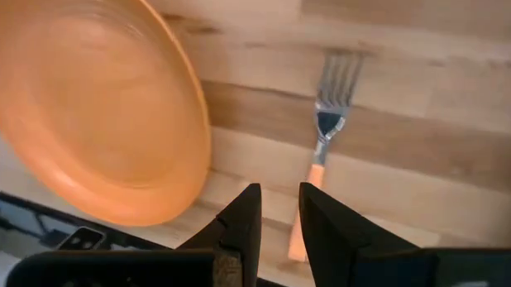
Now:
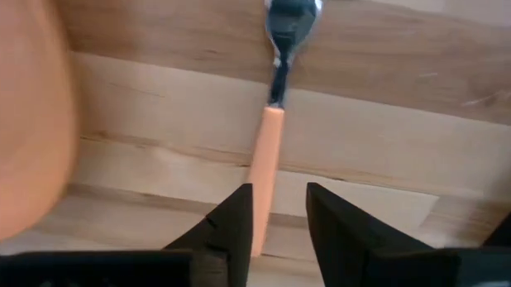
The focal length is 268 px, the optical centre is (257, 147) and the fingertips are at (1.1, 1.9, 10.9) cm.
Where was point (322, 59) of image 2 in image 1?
[349, 138]
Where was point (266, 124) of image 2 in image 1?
[312, 172]
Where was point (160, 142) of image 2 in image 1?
[245, 178]
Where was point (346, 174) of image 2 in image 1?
[369, 211]
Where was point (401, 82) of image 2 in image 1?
[401, 154]
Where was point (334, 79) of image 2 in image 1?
[357, 150]
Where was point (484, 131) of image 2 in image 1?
[468, 191]
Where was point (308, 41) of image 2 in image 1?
[339, 128]
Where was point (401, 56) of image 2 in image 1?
[399, 139]
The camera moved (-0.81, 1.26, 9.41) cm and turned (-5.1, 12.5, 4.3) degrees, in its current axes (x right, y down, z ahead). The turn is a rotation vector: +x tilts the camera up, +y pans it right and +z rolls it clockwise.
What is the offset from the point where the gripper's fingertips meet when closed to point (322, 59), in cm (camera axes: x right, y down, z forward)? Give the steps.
In image 1: (349, 138)
Lens distortion: small
Corrected for the turn = (349, 138) rotated by (5.1, -12.5, -4.3) degrees = (286, 110)
Parallax in y = 110 - 59 = 51 px
Pixels from centre = 110 - 147 = -37 px
Depth = (focal length · move down - pixels from centre · move ahead) / parallax = (268 · 1.26 - (-37) · 9.41) / 51 = (337.68 - (-348.17)) / 51 = 685.85 / 51 = 13.4 cm
Right of the camera = (x - centre x) · depth / focal length = (322 - 257) · 13.4 / 268 = 3.2 cm
Down from the camera = (y - centre y) · depth / focal length = (59 - 147) · 13.4 / 268 = -4.4 cm
From the fingertips = (right, down, depth) - fingertips = (3.2, -4.4, 13.4) - (1.1, 1.9, 10.9) = (2.1, -6.3, 2.5) cm
Would the fingertips close on that exact spot? no
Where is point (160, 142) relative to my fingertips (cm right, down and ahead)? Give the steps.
In image 1: (245, 178)
Lens distortion: small
Corrected for the turn = (245, 178) rotated by (5.1, -12.5, -4.3) degrees = (187, 158)
Parallax in x = 187 - 160 = 27 px
Pixels from centre = 187 - 257 = -70 px
Depth = (focal length · move right - pixels from centre · move ahead) / parallax = (268 · (-0.81) - (-70) · 9.41) / 27 = (-217.08 - (-658.7)) / 27 = 441.62 / 27 = 16.4 cm
Right of the camera = (x - centre x) · depth / focal length = (160 - 257) · 16.4 / 268 = -5.9 cm
Down from the camera = (y - centre y) · depth / focal length = (142 - 147) · 16.4 / 268 = -0.3 cm
From the fingertips = (right, down, depth) - fingertips = (-5.9, -0.3, 16.4) - (1.1, 1.9, 10.9) = (-7.0, -2.2, 5.5) cm
Would the fingertips close on that exact spot? no
